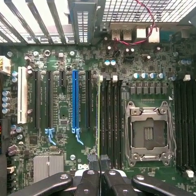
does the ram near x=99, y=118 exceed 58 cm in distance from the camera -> No
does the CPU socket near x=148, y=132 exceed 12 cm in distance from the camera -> Yes
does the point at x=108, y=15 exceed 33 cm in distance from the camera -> No
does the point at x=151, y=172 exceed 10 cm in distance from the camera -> Yes
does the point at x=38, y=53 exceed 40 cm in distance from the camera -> No
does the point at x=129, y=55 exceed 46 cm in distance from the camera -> No
